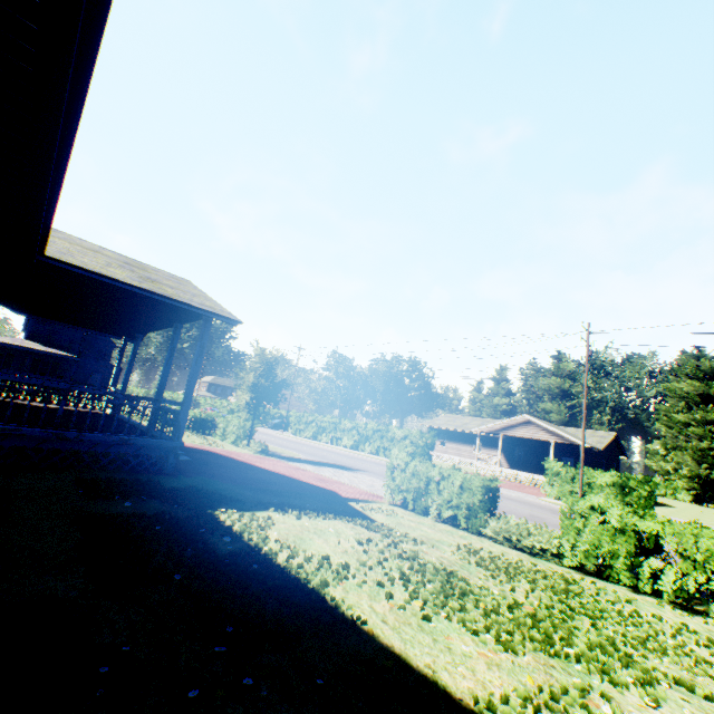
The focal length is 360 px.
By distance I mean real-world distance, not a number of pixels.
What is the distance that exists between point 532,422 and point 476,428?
5763mm

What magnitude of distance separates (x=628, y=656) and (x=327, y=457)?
24.0 meters

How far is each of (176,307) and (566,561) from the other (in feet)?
40.6

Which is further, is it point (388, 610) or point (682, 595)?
point (682, 595)

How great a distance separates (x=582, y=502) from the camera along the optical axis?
31.6ft

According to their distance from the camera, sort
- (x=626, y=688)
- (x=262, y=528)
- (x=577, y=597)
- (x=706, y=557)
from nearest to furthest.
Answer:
(x=626, y=688) → (x=262, y=528) → (x=577, y=597) → (x=706, y=557)

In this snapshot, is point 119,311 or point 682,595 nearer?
point 682,595

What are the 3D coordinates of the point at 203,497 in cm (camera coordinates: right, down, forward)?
(-314, 287, 731)

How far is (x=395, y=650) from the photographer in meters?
3.30

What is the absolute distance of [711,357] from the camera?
2479 inches

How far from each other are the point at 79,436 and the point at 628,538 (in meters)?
12.8

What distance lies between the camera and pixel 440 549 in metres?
8.02

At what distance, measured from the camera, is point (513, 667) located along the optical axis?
11.0 ft

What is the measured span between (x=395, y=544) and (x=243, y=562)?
2.81 m

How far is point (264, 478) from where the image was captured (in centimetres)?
1229

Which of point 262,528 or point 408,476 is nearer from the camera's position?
point 262,528

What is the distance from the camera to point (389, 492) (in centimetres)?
1410

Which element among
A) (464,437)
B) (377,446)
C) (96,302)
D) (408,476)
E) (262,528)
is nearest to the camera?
(262,528)

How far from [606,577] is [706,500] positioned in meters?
58.6

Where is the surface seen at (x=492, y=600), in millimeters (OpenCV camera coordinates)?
(1875, 3371, 4938)

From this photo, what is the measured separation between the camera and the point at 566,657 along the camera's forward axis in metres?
3.67

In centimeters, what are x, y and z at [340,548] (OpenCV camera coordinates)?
(-26, 309, 576)

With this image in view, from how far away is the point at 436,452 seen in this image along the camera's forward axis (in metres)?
48.2
